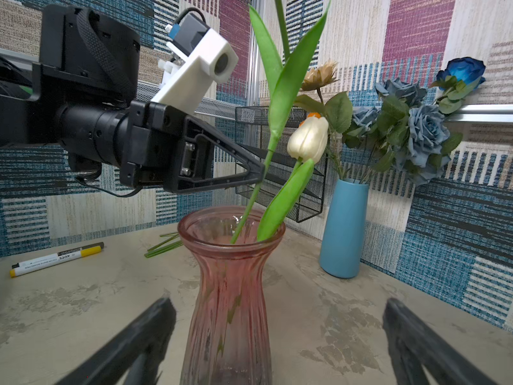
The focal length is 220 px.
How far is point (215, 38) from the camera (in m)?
0.189
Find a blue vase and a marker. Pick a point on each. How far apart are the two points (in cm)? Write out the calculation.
Blue vase: pixel (343, 229), depth ≈ 49.7 cm
Marker: pixel (57, 258), depth ≈ 46.3 cm
Offset across the image ≈ 62.5 cm
Depth offset = 49.7 − 46.3 = 3.4 cm
Distance = √(offset across the image² + depth offset²) = √(62.5² + 3.4²) = 62.6 cm
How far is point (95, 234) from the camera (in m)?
0.641
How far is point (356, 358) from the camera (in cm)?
33.0
